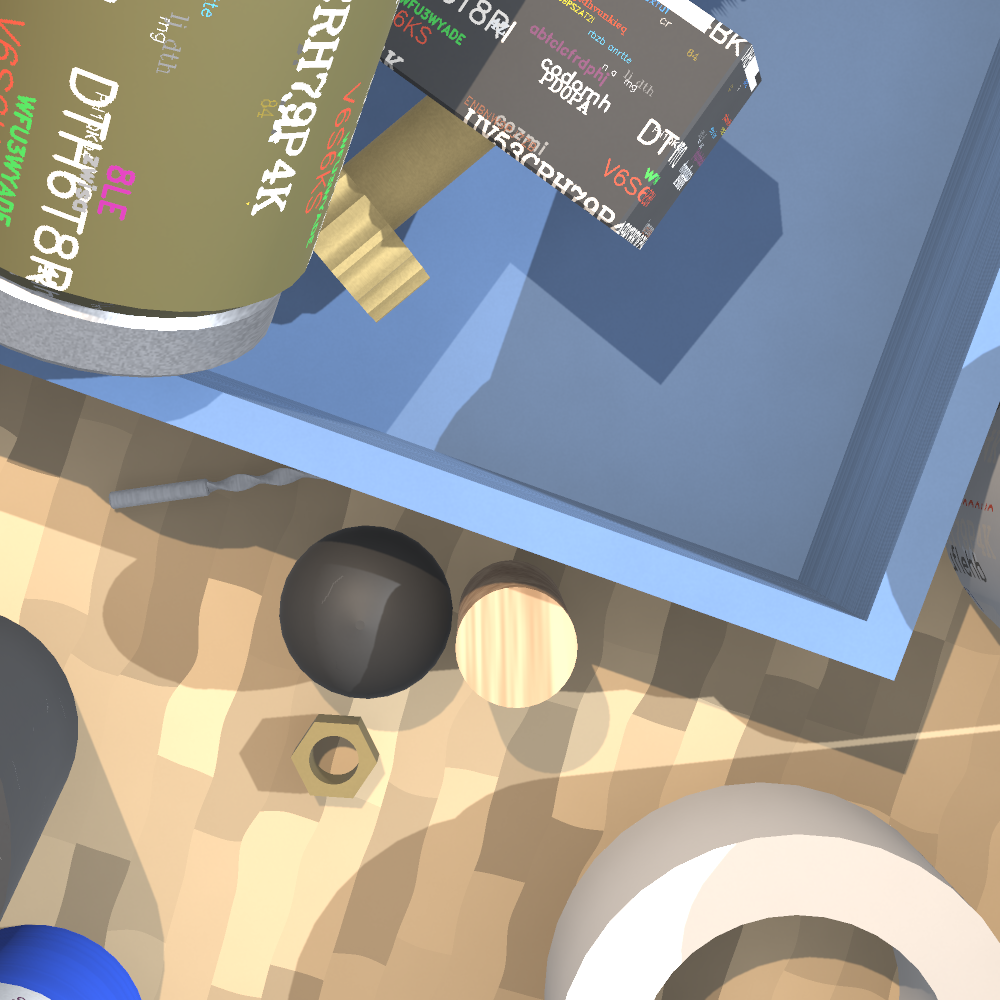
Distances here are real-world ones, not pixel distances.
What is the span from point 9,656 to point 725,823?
17.6 centimetres

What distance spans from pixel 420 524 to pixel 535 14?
0.139 m

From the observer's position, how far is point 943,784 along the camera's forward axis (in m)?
0.411

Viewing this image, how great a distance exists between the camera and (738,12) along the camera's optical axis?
1.291 ft

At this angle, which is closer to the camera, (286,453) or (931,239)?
(286,453)

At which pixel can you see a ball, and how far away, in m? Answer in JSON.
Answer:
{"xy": [366, 612], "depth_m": 0.363}

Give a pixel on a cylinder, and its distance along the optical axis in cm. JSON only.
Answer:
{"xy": [514, 635], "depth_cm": 35.1}

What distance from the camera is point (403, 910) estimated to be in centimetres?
41.2

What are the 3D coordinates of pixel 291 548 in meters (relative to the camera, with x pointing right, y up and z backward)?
(-0.054, -0.013, -0.405)

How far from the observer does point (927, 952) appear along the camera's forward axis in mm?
365

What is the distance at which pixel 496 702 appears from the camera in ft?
1.156

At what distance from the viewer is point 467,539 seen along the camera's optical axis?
405 millimetres

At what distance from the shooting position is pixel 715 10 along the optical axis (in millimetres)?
393

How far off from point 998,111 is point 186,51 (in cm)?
20.6

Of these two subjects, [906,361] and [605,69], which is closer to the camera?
[605,69]

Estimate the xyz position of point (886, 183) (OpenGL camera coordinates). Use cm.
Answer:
(9.9, 8.1, -39.7)

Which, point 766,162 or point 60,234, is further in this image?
point 766,162

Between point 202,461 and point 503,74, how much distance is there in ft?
0.449

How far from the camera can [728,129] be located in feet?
1.297
